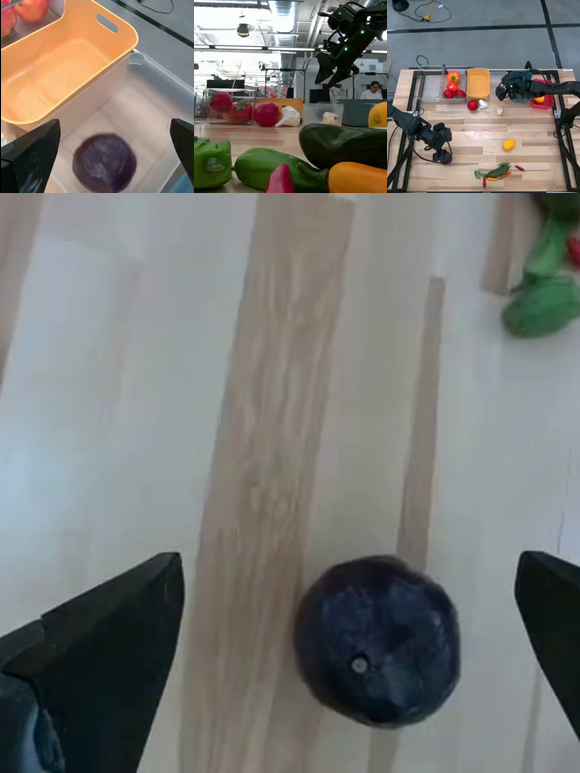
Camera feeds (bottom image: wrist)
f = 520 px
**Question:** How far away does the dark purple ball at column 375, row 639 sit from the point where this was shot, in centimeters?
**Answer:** Around 18.8 centimeters.

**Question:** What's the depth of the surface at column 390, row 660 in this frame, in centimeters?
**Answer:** Around 18.6 centimeters.

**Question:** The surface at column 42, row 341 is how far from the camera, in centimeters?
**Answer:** Around 21.5 centimeters.

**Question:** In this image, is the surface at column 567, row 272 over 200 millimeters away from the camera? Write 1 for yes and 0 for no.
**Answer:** 1

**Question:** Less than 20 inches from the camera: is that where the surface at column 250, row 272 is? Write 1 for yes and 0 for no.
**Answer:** 1

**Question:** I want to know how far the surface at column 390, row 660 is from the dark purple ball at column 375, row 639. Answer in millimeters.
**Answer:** Around 9 millimeters.

